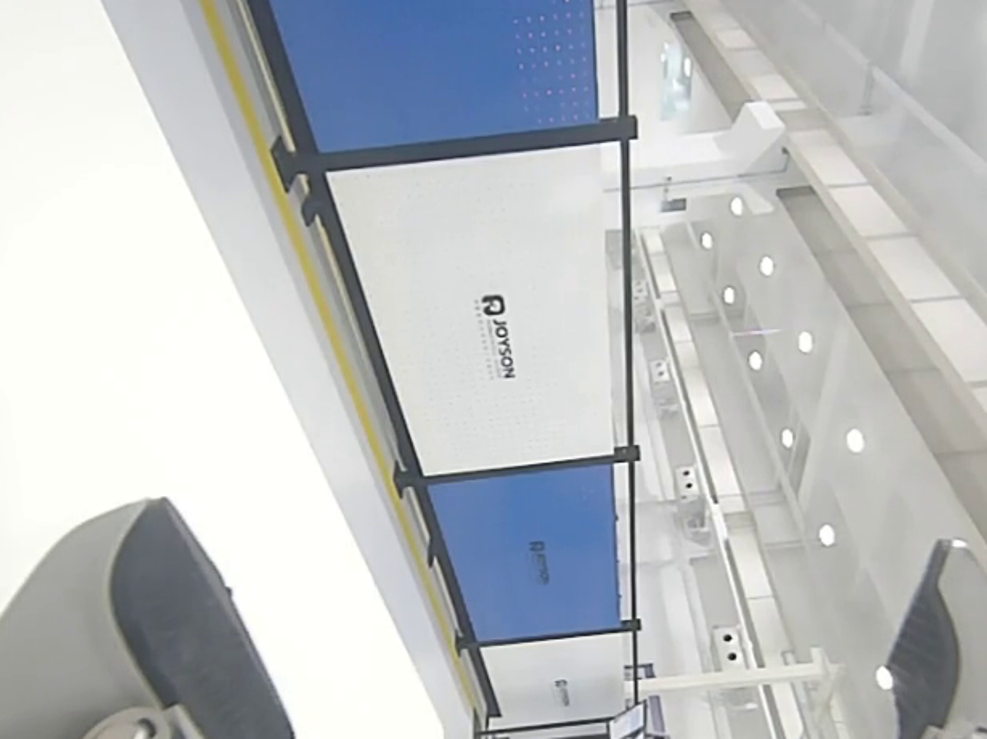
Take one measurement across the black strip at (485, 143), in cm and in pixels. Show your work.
Physical span ≈ 81.4 cm
Edge pixels: (294, 165), (636, 126)
Span in pixels = √((636 − 294)² + (165 − 126)²) = 344 px
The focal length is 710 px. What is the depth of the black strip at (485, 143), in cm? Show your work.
Distance = focal length × physical span ÷ span in pixels = 710 × 81.4 ÷ 344 = 168.0 cm
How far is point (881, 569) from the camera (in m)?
4.815
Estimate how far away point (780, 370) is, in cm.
579.9
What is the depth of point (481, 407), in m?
2.188
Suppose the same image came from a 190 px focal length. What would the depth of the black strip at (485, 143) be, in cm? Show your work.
Distance = focal length × physical span ÷ span in pixels = 190 × 81.4 ÷ 344 = 45.0 cm
